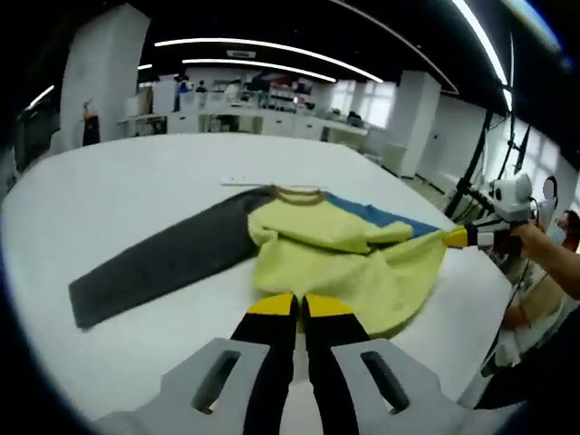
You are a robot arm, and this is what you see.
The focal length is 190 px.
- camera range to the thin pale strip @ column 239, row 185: 17.1 in
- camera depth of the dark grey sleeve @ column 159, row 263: 8.1 in
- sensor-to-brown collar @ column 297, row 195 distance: 17.3 in
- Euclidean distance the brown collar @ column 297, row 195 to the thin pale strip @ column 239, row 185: 5.4 in
